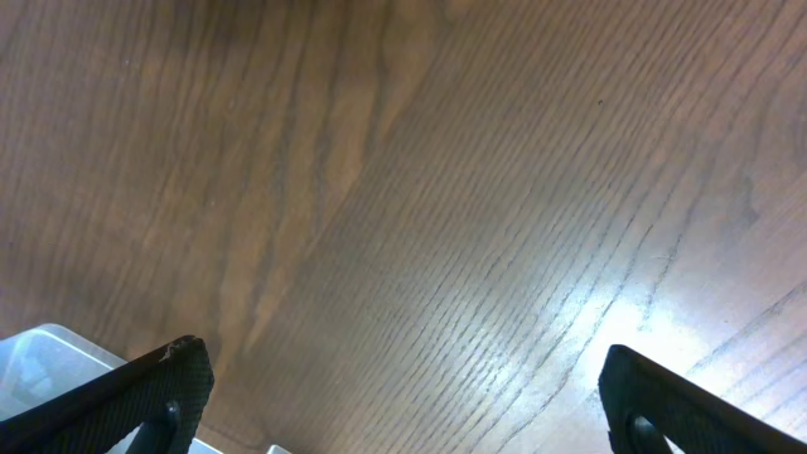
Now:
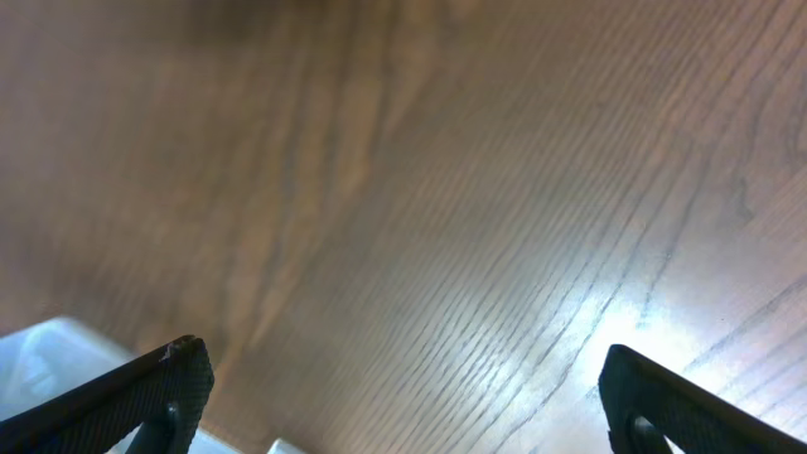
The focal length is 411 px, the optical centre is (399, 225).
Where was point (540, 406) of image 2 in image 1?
[540, 410]
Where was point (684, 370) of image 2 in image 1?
[687, 372]
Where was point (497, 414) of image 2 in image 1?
[496, 417]
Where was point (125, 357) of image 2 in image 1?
[119, 362]
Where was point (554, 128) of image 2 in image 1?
[554, 126]
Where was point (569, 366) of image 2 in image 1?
[570, 369]
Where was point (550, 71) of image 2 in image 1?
[550, 68]
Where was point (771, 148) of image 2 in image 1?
[777, 146]
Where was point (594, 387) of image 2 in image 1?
[595, 390]
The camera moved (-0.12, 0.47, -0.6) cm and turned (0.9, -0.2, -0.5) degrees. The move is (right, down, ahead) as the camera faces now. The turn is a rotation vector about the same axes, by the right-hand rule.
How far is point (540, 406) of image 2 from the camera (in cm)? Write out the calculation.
Same point in image 1: (540, 410)
Lens distortion: small
Corrected for the turn = (540, 410) rotated by (-0.9, 0.2, 0.5) degrees = (541, 419)
Disparity in y = 419 - 406 = 13 px
Pixels from centre = 419 - 225 = 194 px
Depth = (focal length · move down - pixels from centre · move ahead) / disparity = (411 · 0.47 - 194 · (-0.6)) / 13 = (193.17 - (-116.4)) / 13 = 309.57 / 13 = 23.8 cm
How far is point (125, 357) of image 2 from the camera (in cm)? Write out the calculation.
Same point in image 1: (119, 362)
Lens distortion: small
Corrected for the turn = (119, 362) rotated by (-0.9, 0.2, 0.5) degrees = (118, 366)
Disparity in y = 366 - 357 = 9 px, too small to triangulate
Depth ≈ 26.5 cm
